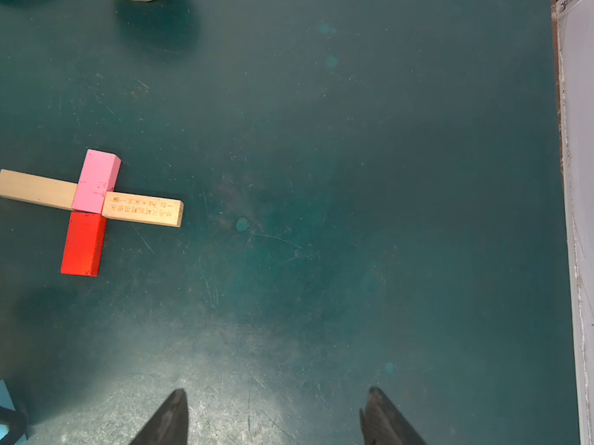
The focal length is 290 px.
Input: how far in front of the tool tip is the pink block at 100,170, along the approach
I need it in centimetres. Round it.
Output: About 24 cm
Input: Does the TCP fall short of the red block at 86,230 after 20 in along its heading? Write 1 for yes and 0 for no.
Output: 0
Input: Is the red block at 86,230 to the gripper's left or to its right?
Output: Left
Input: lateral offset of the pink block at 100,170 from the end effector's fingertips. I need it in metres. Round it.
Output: Left: 0.18 m
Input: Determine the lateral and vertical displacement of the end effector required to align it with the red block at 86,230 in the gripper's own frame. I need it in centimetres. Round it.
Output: Left: 19 cm / down: 3 cm
